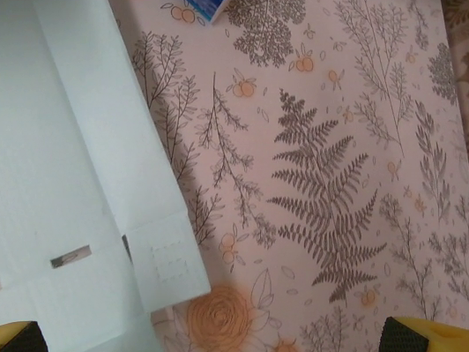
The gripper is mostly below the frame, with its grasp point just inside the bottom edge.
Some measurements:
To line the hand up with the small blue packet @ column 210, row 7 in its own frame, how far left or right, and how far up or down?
Right by 0.001 meters; up by 0.094 meters.
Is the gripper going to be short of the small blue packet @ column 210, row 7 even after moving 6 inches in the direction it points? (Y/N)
Y.
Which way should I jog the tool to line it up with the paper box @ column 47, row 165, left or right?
Left.
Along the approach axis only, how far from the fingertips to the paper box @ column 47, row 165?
0.109 meters.
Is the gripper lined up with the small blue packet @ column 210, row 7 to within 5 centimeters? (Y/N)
N.
